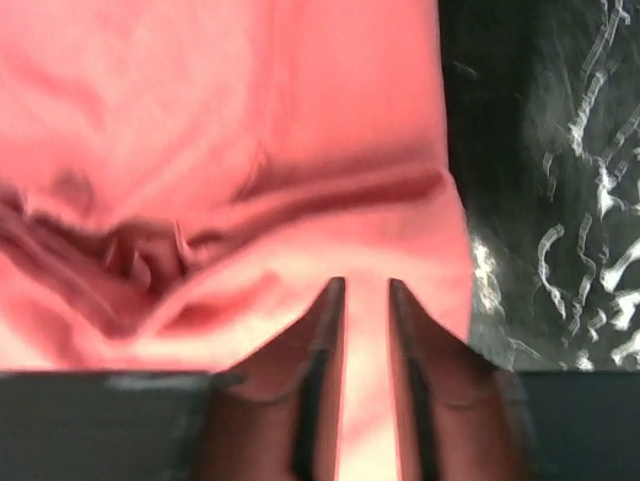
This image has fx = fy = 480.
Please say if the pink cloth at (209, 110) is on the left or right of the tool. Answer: Left
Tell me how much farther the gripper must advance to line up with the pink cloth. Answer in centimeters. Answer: 6.2 cm
